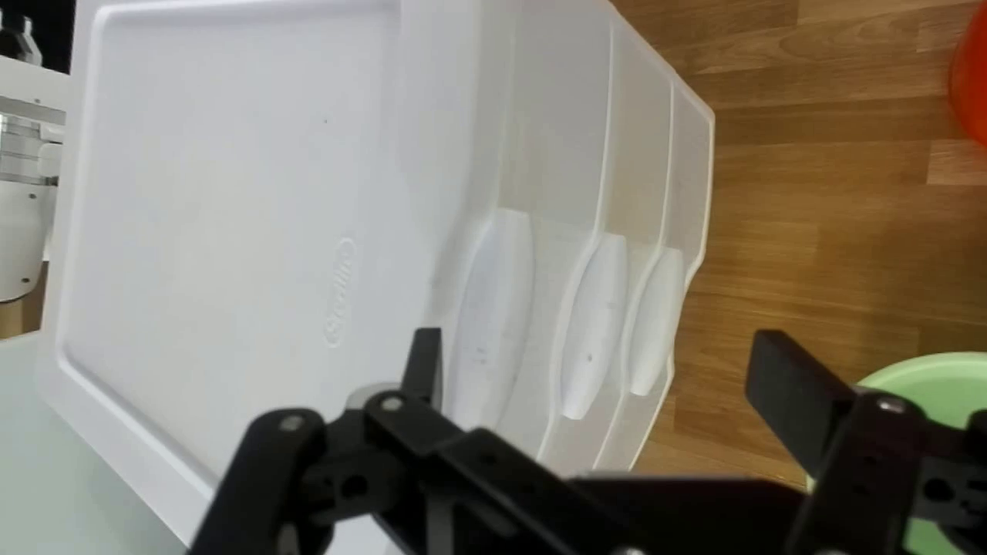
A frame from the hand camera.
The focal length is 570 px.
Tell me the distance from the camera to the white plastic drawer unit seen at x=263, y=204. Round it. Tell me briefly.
Looks like 10 inches.

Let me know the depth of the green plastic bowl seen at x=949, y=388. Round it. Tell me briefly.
Around 12 inches.

